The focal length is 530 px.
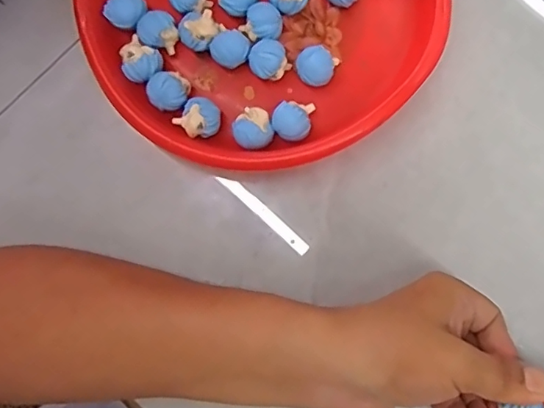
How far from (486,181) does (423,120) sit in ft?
0.205

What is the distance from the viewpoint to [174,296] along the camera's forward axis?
31.3cm

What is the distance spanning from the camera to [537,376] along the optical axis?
29.0cm

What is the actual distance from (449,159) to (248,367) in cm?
19.6

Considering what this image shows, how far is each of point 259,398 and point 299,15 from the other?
261mm

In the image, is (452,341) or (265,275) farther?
(265,275)

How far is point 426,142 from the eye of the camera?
14.64 inches

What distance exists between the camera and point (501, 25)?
1.219 ft

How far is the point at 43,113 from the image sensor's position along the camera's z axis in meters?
0.396

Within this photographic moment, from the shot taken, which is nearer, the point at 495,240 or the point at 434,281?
the point at 434,281

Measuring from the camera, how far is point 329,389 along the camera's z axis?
29.3 cm

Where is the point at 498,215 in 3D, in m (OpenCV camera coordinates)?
(0.161, 0.008, 0.362)

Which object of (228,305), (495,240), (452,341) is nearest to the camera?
(452,341)

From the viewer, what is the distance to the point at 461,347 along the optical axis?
273mm

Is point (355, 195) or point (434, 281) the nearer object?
point (434, 281)

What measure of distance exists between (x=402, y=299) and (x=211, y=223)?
14.9 centimetres

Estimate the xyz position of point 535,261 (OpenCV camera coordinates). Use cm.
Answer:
(18.5, 4.0, 35.8)

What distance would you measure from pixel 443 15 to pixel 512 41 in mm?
66

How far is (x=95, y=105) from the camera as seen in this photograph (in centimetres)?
39.1

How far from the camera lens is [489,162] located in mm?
366

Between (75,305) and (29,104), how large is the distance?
0.561 feet

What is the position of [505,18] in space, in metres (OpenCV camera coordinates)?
(0.175, -0.138, 0.371)

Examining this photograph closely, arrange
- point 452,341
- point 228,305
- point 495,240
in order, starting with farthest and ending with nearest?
point 495,240, point 228,305, point 452,341
